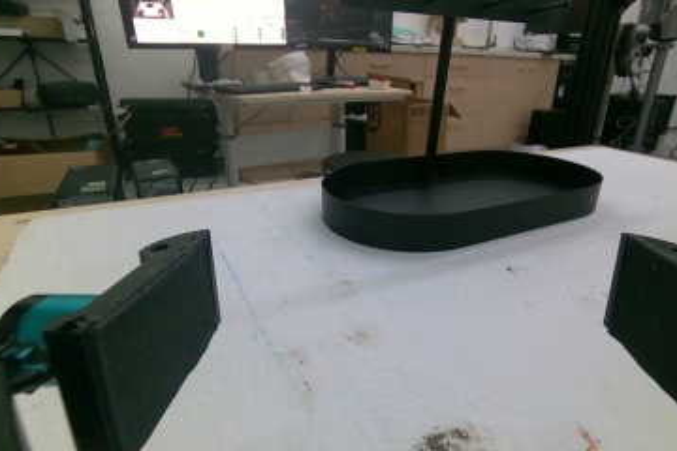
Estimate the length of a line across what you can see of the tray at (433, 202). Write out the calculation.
Real span ≈ 25.6 cm
Edges: (322, 213), (599, 187)
Span in the image = √((599 - 322)² + (213 - 187)²) = 278 px
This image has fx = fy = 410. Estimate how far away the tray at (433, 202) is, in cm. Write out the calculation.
Distance = focal length × real span / span in the image = 410 × 25.6 / 278 = 37.8 cm
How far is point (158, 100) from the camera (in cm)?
240.8
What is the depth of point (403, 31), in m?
2.607
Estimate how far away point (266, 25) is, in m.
1.625
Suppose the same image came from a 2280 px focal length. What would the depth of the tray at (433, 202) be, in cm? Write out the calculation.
Distance = focal length × real span / span in the image = 2280 × 25.6 / 278 = 210.0 cm
